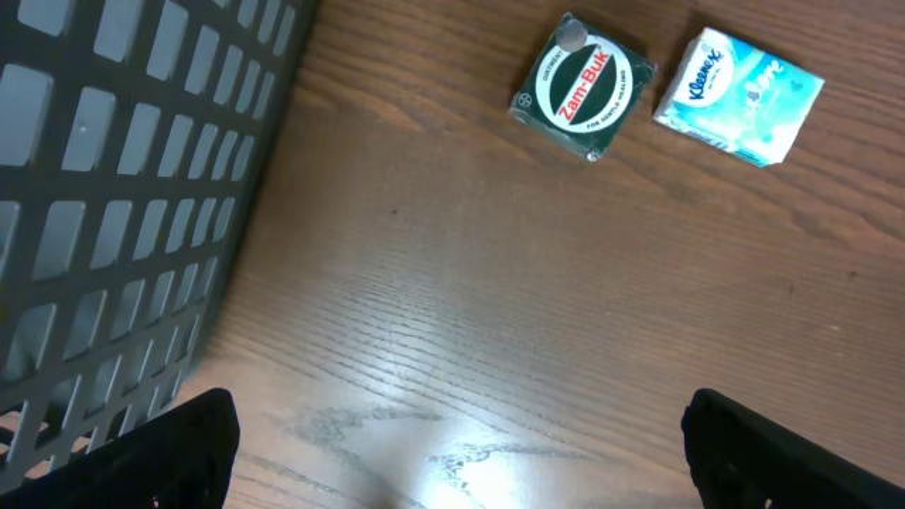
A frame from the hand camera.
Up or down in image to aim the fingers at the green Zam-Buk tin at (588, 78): up
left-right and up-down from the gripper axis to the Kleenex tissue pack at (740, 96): right: 16.1 cm, up: 4.0 cm
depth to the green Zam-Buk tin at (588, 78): 26.3 cm
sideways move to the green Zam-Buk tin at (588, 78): right: 7.7 cm
